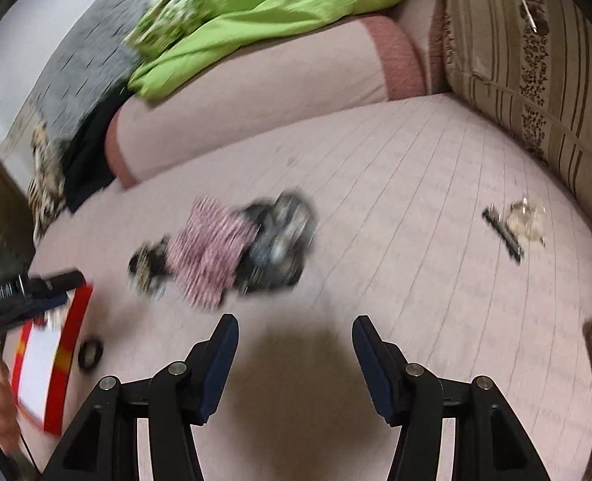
What depth would a depth sensor at the camera report for the spot at [490, 231] (cm)? Answer in JSON.
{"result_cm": 18.8}

How far does the camera sit from the spot at [87, 276] (cm)? Answer in JSON.
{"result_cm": 34.1}

Which object lies further away from the lens, the pink bed at [401, 201] or the spot at [398, 341]? Answer in JSON.
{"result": "pink bed at [401, 201]"}

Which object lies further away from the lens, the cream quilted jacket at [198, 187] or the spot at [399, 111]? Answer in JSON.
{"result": null}

